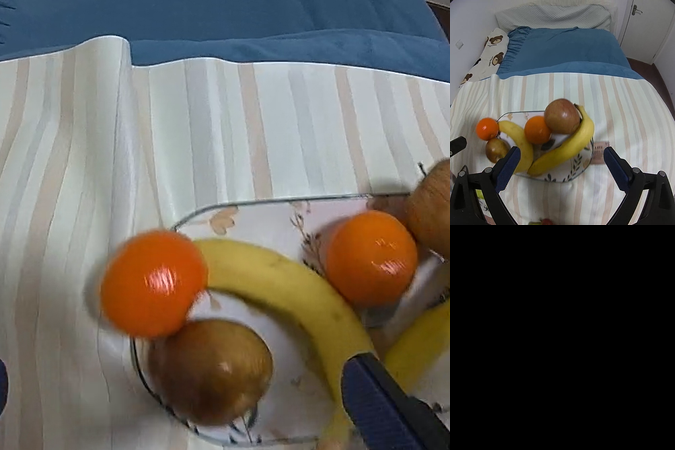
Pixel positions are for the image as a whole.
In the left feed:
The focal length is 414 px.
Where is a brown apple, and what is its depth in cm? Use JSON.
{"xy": [213, 367], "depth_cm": 20.2}
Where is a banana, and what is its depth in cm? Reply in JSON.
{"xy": [297, 298], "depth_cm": 23.4}
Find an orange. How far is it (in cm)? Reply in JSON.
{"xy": [152, 283], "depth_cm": 20.3}
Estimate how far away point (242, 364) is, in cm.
20.5
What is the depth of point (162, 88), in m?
0.284
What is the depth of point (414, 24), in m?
0.744
